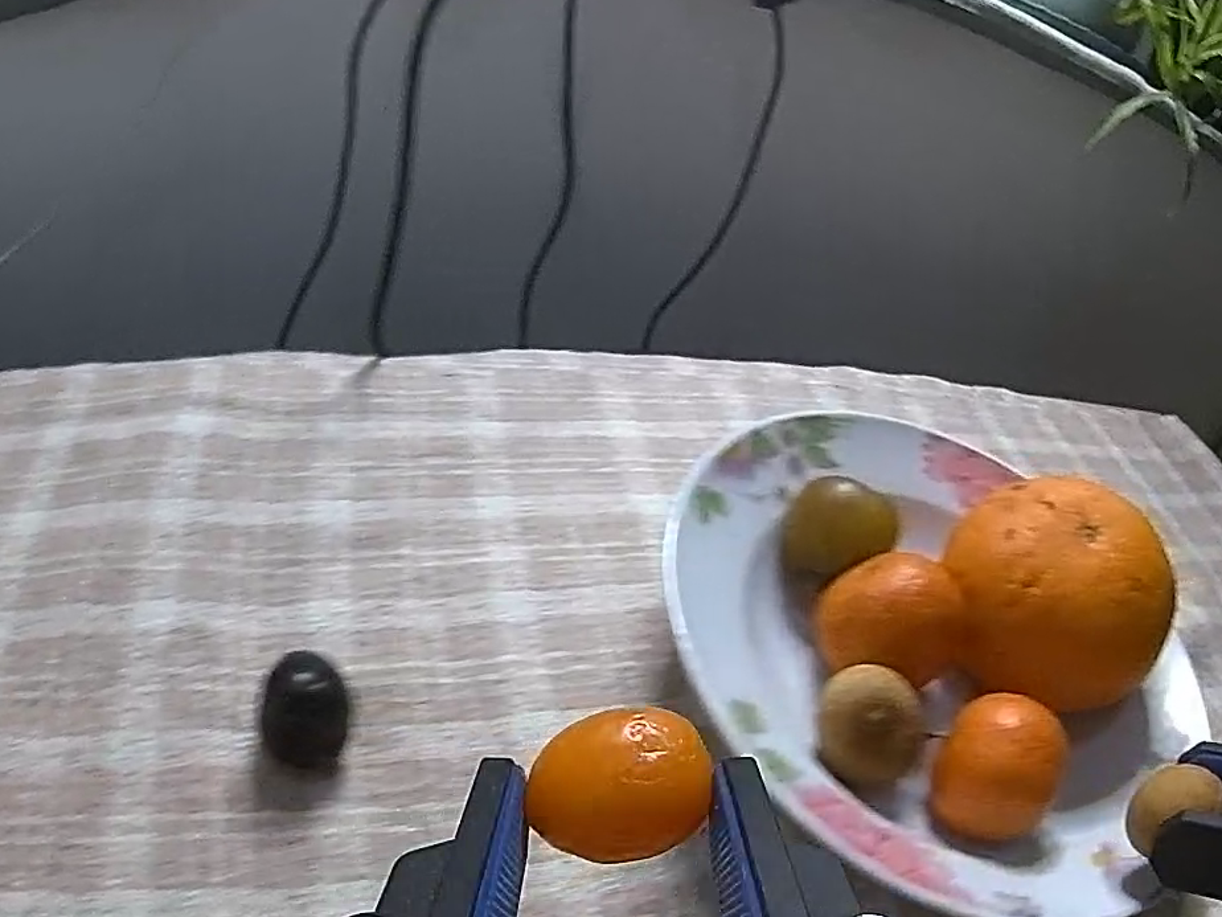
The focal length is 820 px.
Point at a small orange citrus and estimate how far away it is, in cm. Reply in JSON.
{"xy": [616, 790], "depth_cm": 11.4}
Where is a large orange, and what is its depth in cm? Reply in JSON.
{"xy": [1057, 563], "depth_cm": 19.5}
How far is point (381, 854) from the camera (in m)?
0.162
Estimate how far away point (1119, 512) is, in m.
0.201
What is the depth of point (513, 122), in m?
0.359
